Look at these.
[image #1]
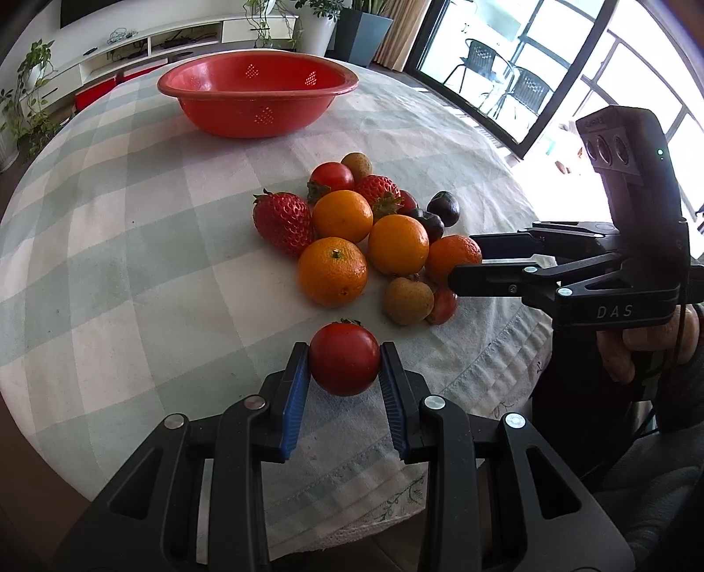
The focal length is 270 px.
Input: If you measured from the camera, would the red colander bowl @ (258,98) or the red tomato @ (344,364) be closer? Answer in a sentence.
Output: Between the red colander bowl @ (258,98) and the red tomato @ (344,364), the one closer to the camera is the red tomato.
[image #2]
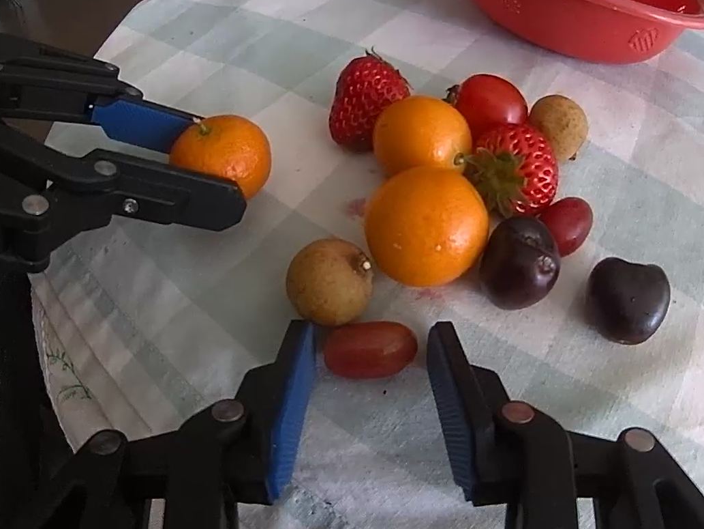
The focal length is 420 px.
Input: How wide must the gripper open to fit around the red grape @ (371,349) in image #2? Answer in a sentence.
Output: The real-world width of the red grape @ (371,349) in image #2 is close to 0.017m.
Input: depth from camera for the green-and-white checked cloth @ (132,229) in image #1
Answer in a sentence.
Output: The green-and-white checked cloth @ (132,229) in image #1 appears at a camera distance of 0.142m.
